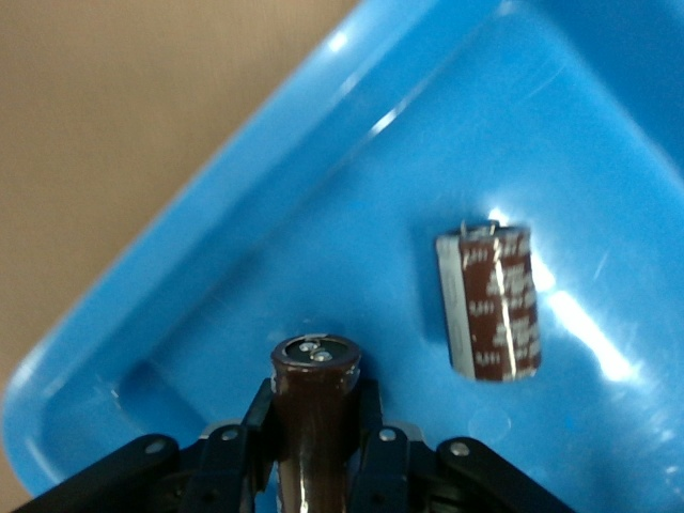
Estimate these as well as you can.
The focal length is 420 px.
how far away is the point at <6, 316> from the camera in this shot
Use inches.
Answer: 6.6 inches
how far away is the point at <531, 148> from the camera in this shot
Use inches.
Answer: 5.5 inches
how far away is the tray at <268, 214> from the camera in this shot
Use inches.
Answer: 5.6 inches
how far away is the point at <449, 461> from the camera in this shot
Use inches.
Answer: 4.1 inches
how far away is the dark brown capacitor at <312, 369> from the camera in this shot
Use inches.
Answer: 4.9 inches
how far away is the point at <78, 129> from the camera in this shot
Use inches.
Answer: 6.0 inches
